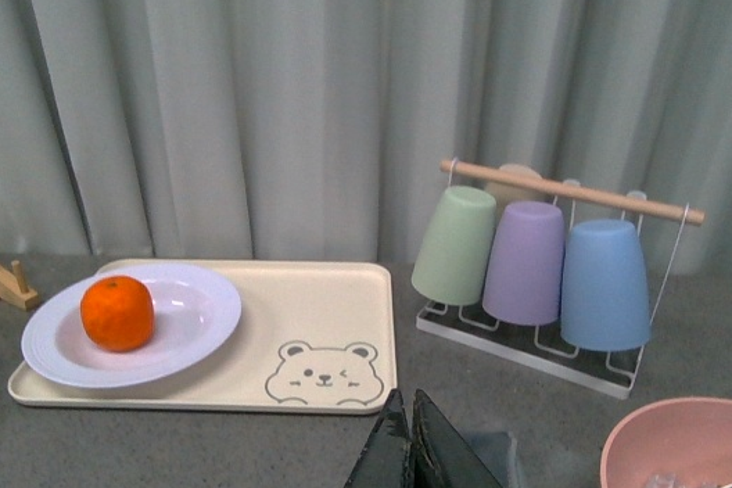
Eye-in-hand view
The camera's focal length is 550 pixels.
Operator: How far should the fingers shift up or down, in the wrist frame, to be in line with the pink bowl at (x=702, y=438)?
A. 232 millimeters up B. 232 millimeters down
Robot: B.
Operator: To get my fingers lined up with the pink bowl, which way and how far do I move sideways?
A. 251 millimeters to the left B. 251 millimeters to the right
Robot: B.
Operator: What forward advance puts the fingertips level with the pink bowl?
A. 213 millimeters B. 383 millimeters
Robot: A.
